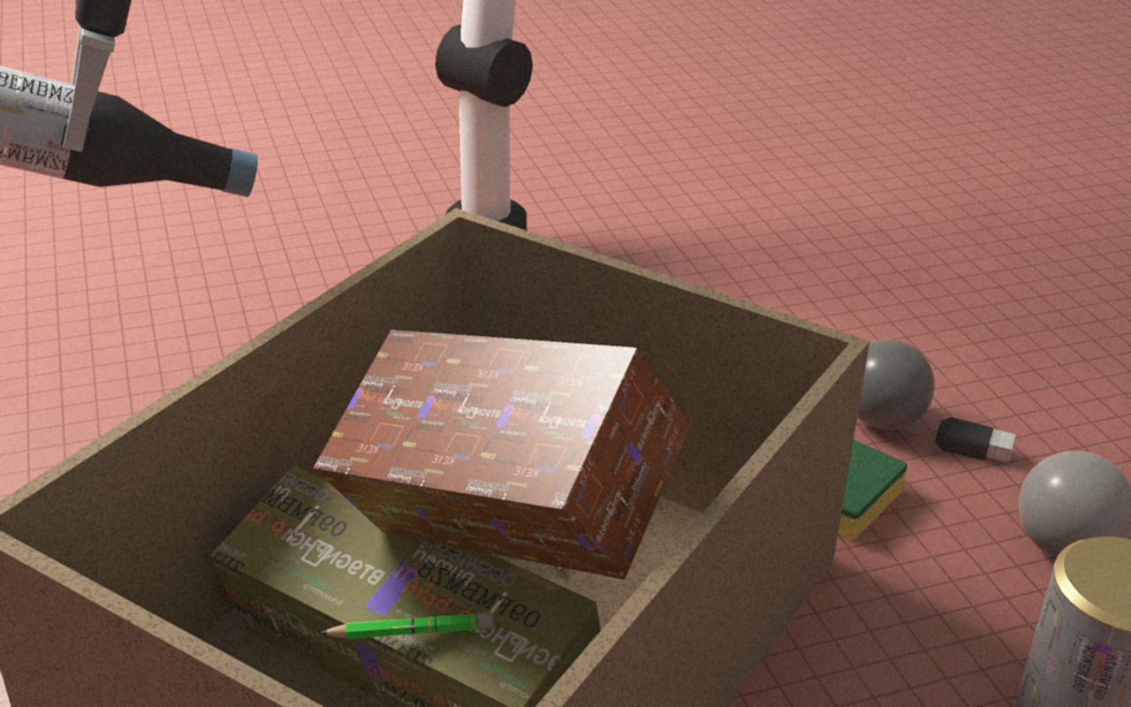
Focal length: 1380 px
[request] What's the 3D distance the pencil at pixel column 413, row 626 to the bottle at pixel column 110, row 141? Reply in plain English.
[reply] That's roughly 37.0 cm.
[request] Of the two, the box at pixel column 377, row 575 and the ball at pixel column 895, row 385, which one is farther back? Reply in plain English.
[reply] The ball is farther.
[request] camera to the bottle at pixel column 110, row 141 distance pls
Reply in plain English.
[reply] About 86.0 cm.
[request] What's the range from the camera to the pencil at pixel column 413, row 626? Reply in plain English.
[reply] It's about 71.7 cm away.
[request] Please give distance of the spot at pixel column 474, row 694 from the ball at pixel column 895, row 385. Reply in plain English.
[reply] About 42.1 cm apart.
